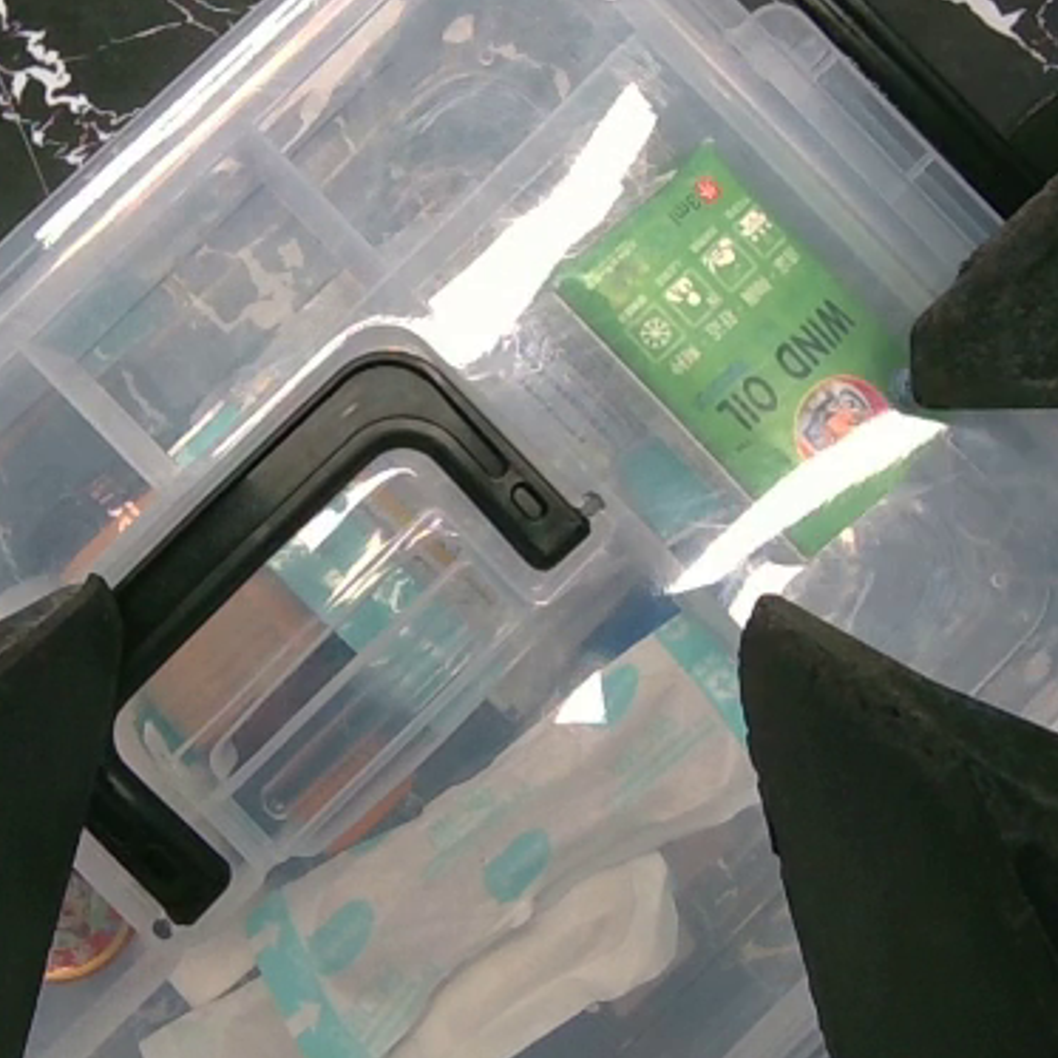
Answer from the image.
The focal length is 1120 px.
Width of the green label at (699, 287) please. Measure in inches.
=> 1.2 inches
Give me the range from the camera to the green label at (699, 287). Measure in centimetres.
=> 16.1 centimetres
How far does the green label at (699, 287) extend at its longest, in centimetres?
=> 4.4 centimetres
